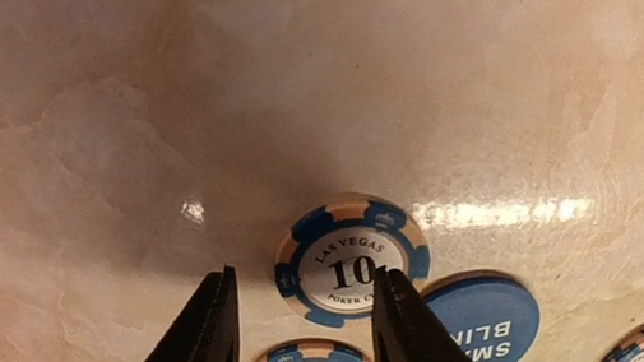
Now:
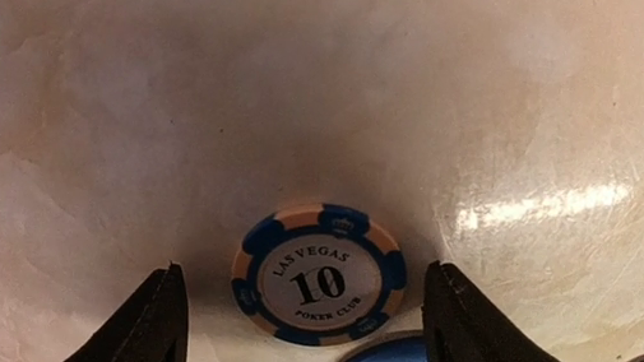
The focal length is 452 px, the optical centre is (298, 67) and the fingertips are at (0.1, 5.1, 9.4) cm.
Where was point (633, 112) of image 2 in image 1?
out of view
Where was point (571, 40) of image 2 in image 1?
[636, 27]
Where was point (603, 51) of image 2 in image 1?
out of view
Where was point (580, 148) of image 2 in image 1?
[632, 118]
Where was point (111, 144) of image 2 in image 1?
[238, 73]
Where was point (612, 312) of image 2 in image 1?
[634, 274]
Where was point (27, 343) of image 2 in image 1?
[75, 292]
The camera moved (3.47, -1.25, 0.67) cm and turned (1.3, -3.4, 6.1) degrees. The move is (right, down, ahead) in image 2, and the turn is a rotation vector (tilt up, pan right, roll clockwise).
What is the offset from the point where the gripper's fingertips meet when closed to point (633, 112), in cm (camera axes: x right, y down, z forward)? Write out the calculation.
Match in image 1: out of view, so can't triangulate
Depth ~ 8.6 cm
Right of the camera ~ 7.9 cm
Down from the camera ~ 1.1 cm
Offset = (right, down, depth) - fingertips = (7.9, 1.1, 8.6) - (0.1, 5.1, 9.4) = (7.8, -4.0, -0.8) cm
Between the fingers? no
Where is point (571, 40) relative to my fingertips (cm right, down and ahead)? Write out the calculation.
Match in image 1: (636, 27)
Lens distortion: too large to triangulate
Depth ~ 8.5 cm
Right of the camera ~ 5.9 cm
Down from the camera ~ -0.6 cm
Offset = (right, down, depth) - fingertips = (5.9, -0.6, 8.5) - (0.1, 5.1, 9.4) = (5.8, -5.7, -0.9) cm
Between the fingers? no
